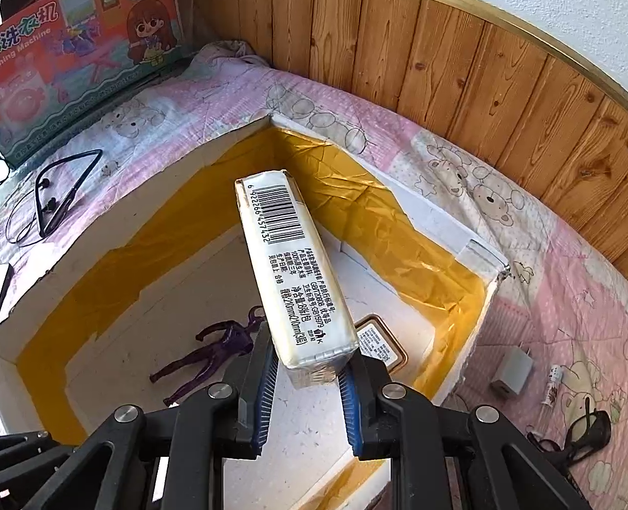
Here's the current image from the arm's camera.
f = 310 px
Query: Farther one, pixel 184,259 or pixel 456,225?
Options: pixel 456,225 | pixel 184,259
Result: pixel 184,259
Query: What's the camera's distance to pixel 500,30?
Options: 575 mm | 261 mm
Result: 261 mm
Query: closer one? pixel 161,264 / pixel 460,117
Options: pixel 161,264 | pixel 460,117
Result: pixel 161,264
